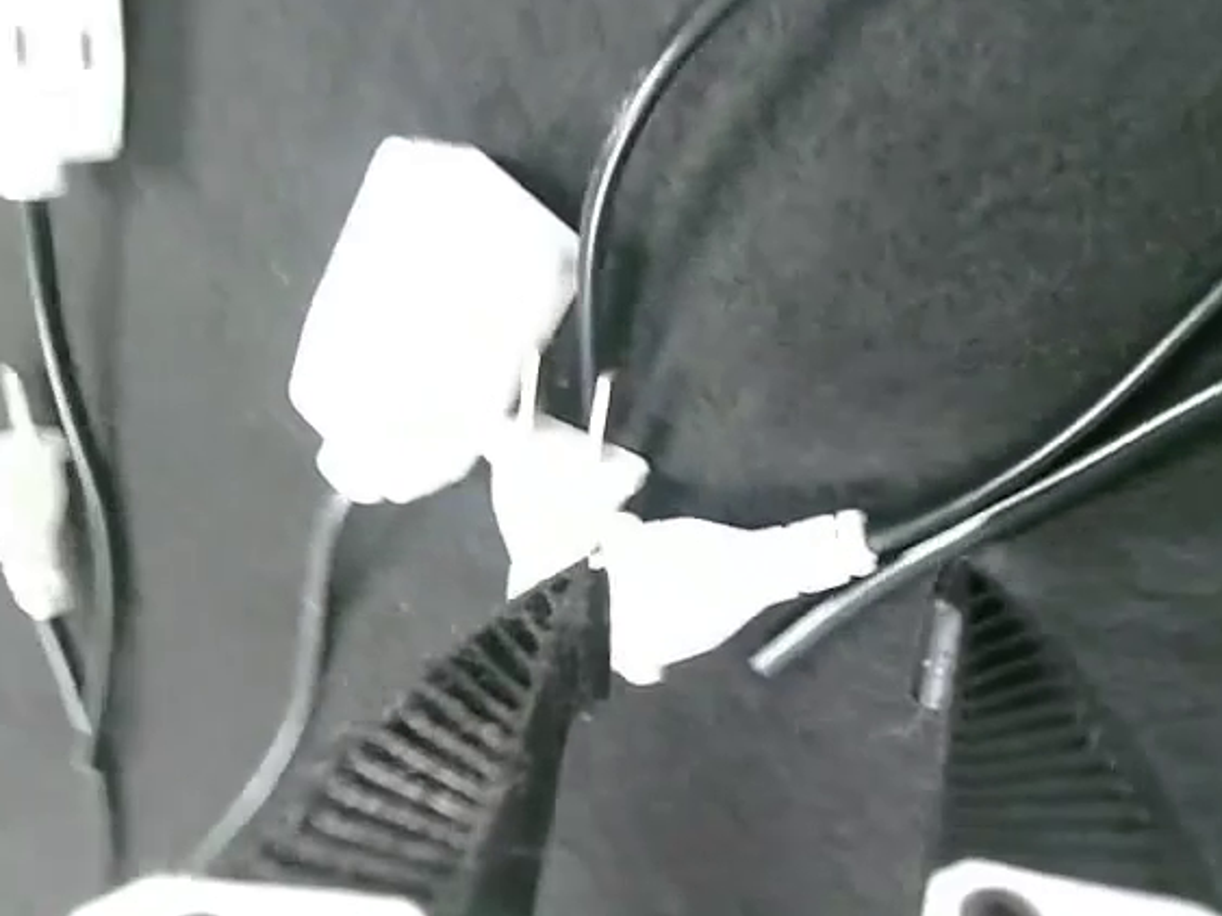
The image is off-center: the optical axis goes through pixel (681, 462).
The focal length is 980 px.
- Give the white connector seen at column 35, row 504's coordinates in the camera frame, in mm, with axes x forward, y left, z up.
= (216, 141, -9)
